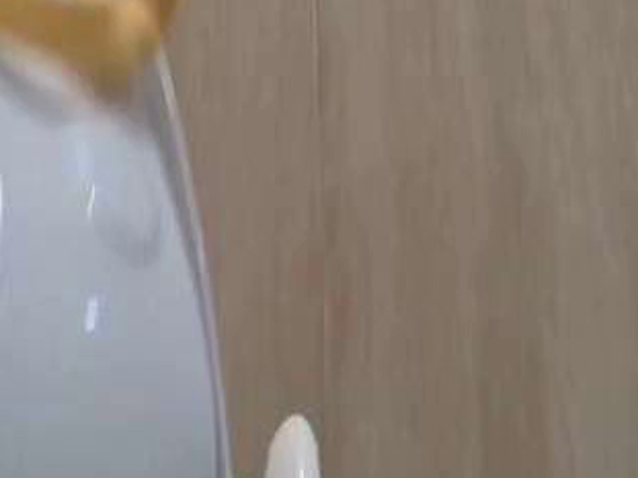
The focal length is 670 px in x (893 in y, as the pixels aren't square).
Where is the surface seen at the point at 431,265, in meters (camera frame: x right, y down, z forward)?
(0.078, 0.016, 0.484)

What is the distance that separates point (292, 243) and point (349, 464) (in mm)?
146

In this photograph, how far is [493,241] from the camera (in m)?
0.47

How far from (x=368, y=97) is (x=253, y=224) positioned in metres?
0.12

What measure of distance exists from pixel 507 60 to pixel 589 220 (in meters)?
0.11

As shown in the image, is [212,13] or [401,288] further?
[212,13]

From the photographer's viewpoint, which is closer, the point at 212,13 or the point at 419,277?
the point at 419,277

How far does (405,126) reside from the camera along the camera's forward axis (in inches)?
20.58

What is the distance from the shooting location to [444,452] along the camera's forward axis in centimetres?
44.8

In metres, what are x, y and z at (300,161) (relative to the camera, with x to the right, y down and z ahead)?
(-0.018, -0.047, 0.565)

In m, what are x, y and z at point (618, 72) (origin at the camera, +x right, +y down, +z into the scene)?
(0.190, -0.078, 0.452)

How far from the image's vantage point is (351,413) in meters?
0.49

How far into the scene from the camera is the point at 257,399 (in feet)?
1.75

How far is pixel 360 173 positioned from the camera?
0.53m

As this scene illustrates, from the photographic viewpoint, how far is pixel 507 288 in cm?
45.4

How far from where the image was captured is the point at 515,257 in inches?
17.97

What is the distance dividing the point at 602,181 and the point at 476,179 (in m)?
0.08

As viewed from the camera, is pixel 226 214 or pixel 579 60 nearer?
pixel 579 60

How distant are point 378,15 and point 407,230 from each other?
14.4 cm

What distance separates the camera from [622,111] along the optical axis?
445mm

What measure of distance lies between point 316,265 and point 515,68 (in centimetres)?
18.0
